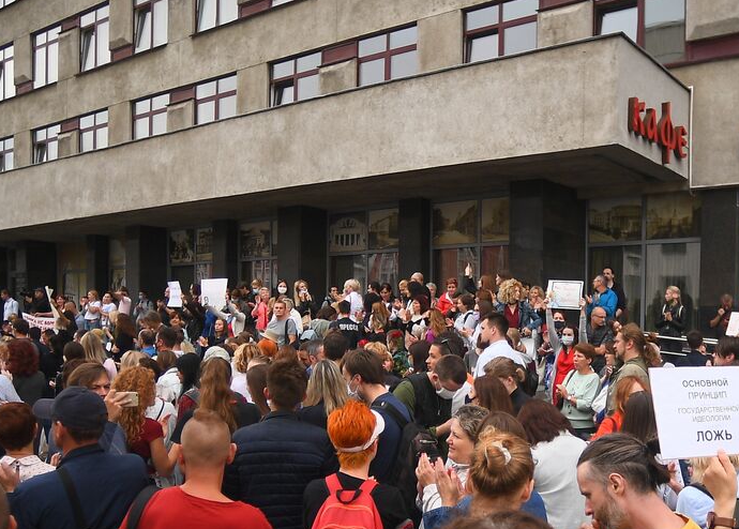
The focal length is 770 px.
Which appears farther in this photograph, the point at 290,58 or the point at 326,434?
the point at 290,58

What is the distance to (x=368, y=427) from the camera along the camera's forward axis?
3.47 metres

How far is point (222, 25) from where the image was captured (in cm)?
2245

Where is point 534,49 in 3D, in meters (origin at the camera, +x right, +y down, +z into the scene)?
(3.16, -4.05, 14.91)

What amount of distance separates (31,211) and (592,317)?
66.2 feet

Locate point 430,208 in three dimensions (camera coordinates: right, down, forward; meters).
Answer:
(1.53, -1.37, 19.46)

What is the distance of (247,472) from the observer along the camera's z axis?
13.5 ft

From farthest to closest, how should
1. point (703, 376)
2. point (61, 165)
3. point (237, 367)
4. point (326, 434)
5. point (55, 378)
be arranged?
point (61, 165) > point (55, 378) > point (237, 367) > point (326, 434) > point (703, 376)

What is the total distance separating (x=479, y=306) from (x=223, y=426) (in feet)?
26.8

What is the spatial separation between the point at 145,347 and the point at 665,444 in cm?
765

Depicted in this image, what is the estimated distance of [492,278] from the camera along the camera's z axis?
1425 centimetres

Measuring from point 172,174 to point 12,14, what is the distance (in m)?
12.7

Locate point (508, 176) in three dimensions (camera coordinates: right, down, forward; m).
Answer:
(2.96, -1.84, 16.45)

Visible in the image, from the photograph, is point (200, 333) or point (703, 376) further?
point (200, 333)

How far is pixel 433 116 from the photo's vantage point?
1575 centimetres

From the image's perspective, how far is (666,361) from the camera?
1002cm

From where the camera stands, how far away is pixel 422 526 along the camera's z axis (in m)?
3.46

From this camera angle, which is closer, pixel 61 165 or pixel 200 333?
pixel 200 333

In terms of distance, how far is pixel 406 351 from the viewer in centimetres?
1060

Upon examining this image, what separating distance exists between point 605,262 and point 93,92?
17670mm

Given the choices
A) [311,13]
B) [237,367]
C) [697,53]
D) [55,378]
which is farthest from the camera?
[311,13]

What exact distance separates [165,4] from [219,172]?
286 inches

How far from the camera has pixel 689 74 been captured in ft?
50.6
